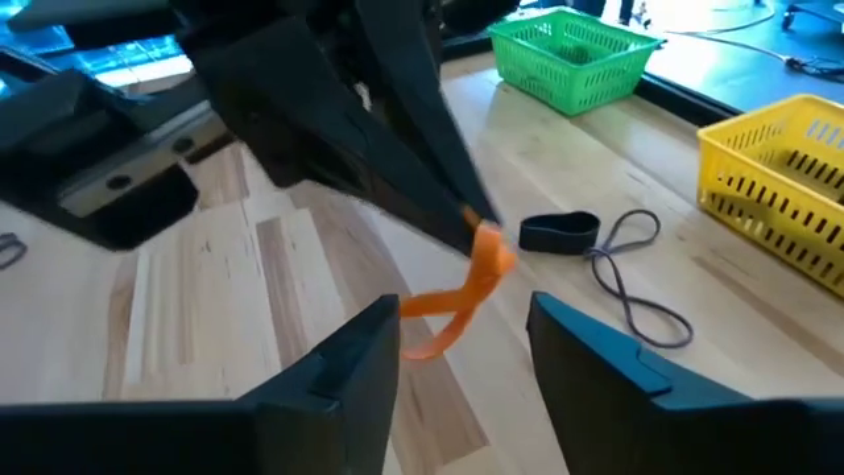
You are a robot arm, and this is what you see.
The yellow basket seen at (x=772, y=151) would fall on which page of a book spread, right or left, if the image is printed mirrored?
left

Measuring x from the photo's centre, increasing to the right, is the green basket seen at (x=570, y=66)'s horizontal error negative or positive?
positive

